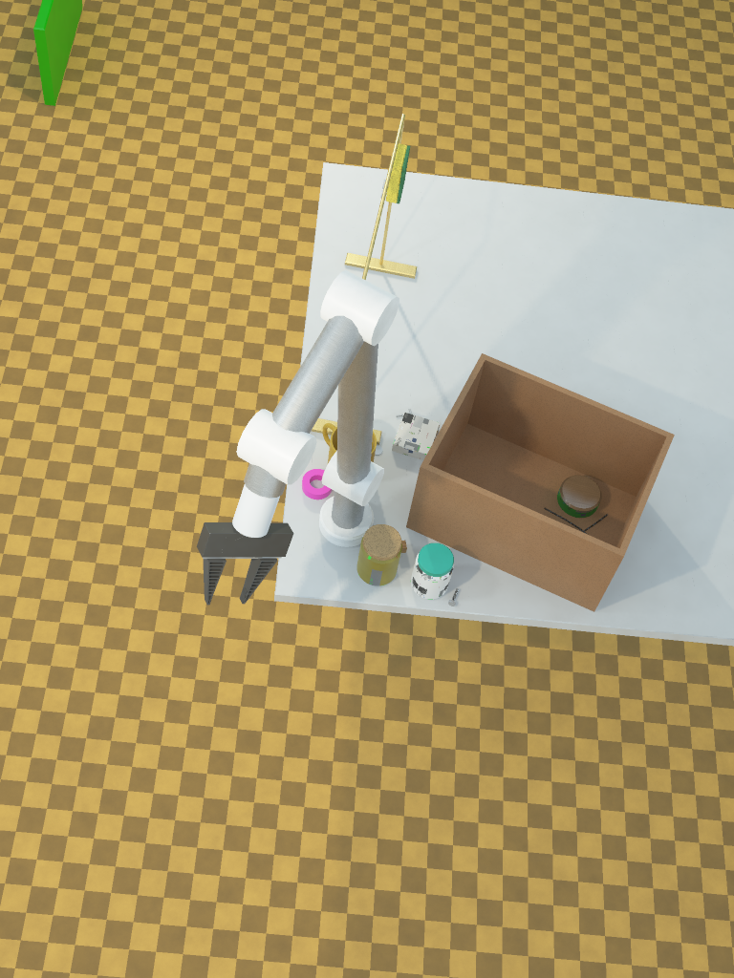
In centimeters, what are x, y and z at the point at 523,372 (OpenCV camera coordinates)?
(30.2, -22.7, 251.9)

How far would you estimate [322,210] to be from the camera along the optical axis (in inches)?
117.92

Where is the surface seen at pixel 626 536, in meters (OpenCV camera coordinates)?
(0.467, 0.085, 2.341)

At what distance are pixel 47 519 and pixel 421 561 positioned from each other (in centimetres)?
138.9

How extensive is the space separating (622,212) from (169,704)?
161.1cm

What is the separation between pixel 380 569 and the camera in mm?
2428

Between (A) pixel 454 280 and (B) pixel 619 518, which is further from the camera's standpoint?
(A) pixel 454 280

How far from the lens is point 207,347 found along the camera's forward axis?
148.67 inches

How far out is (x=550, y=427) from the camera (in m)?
2.600

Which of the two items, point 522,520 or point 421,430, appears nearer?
point 522,520

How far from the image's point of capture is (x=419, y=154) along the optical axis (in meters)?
4.278

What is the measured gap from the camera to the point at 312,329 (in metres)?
2.807

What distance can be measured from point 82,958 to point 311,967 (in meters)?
0.502

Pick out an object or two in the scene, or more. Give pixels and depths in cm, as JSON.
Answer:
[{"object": "can", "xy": [579, 496], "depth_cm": 259.7}, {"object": "jar", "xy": [379, 555], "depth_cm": 239.5}]

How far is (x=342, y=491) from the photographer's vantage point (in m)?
2.385

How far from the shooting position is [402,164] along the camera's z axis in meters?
2.491

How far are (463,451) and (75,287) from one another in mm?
1668
